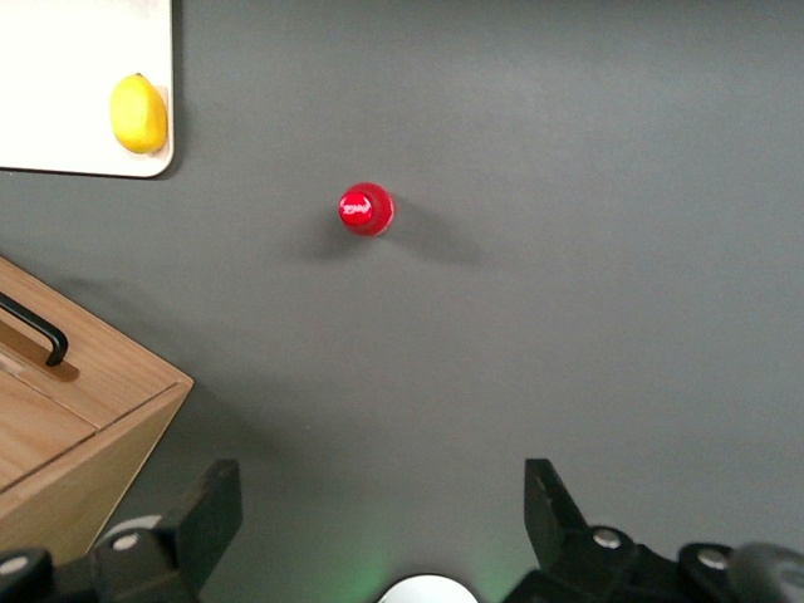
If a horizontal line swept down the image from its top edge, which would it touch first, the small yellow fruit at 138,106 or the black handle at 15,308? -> The small yellow fruit
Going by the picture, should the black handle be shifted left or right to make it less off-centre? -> Right
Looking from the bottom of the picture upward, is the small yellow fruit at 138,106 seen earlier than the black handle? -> No
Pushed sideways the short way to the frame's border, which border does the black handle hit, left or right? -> Left
